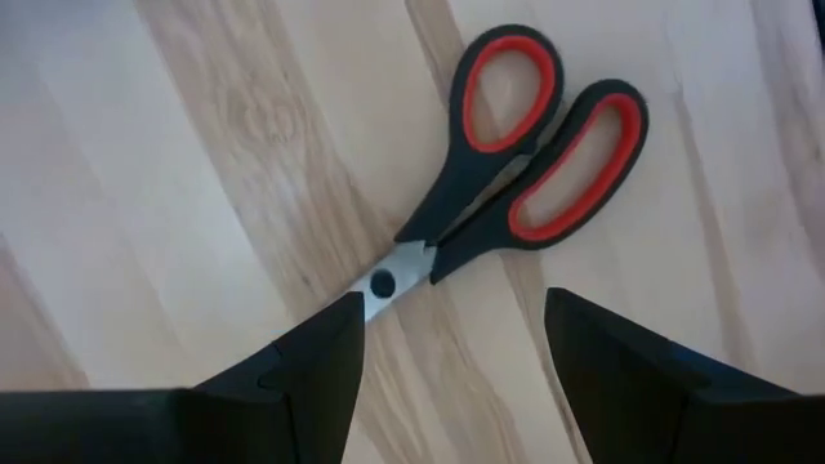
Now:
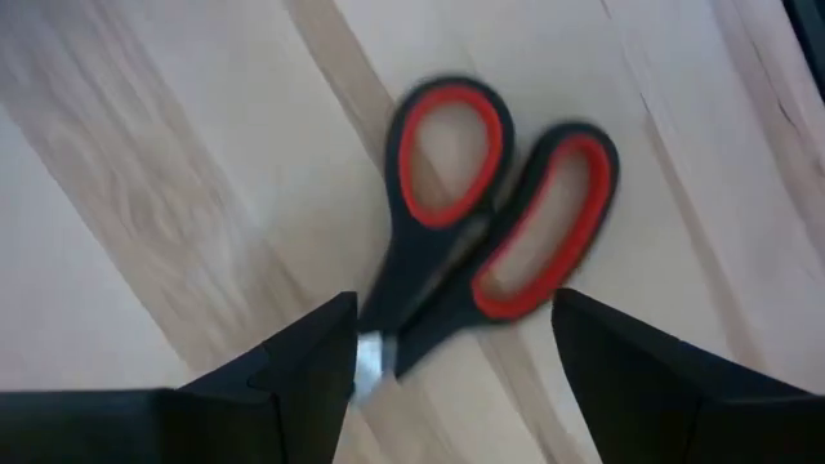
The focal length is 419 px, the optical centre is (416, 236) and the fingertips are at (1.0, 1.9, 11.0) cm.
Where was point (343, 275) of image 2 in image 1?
[398, 189]
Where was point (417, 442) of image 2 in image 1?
[438, 342]
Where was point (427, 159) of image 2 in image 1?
[485, 98]
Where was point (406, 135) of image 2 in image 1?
[471, 76]
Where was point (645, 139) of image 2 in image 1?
[673, 107]
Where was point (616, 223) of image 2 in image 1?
[638, 176]
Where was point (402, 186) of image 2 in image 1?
[463, 120]
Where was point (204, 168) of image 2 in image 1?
[292, 76]
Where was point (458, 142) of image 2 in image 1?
[513, 87]
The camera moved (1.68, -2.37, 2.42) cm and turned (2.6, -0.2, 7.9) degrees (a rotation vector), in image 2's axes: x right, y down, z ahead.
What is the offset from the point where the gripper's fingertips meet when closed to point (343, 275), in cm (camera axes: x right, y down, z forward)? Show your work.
Match in image 1: (398, 189)
Lens distortion: small
Corrected for the turn = (398, 189) rotated by (-2.6, 0.2, -7.9) degrees = (395, 211)
Shift in y = 211 - 275 = -64 px
Pixels from centre = 211 - 236 = -25 px
Depth = (focal length * move down - pixels from centre * move ahead) / shift = (419 * (-2.37) - (-25) * 2.42) / (-64) = (-993.03 - (-60.5)) / (-64) = -932.53 / (-64) = 14.6 cm
Right of the camera = (x - centre x) * depth / focal length = (343 - 416) * 14.6 / 419 = -2.5 cm
Down from the camera = (y - centre y) * depth / focal length = (275 - 236) * 14.6 / 419 = 1.4 cm
From the fingertips = (right, down, depth) - fingertips = (-2.5, 1.4, 14.6) - (1.0, 1.9, 11.0) = (-3.5, -0.5, 3.6) cm
Between the fingers? no
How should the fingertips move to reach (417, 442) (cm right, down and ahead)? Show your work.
Match in image 1: (438, 342)
Lens distortion: small
Corrected for the turn = (438, 342) rotated by (-2.6, 0.2, -7.9) degrees = (456, 358)
Shift in y = 358 - 442 = -84 px
Pixels from centre = 358 - 236 = 122 px
Depth = (focal length * move down - pixels from centre * move ahead) / shift = (419 * (-2.37) - 122 * 2.42) / (-84) = (-993.03 - 295.24) / (-84) = -1288.27 / (-84) = 15.3 cm
Right of the camera = (x - centre x) * depth / focal length = (417 - 416) * 15.3 / 419 = 0.0 cm
Down from the camera = (y - centre y) * depth / focal length = (442 - 236) * 15.3 / 419 = 7.5 cm
From the fingertips = (right, down, depth) - fingertips = (0.0, 7.5, 15.3) - (1.0, 1.9, 11.0) = (-1.0, 5.6, 4.3) cm
Between the fingers? no
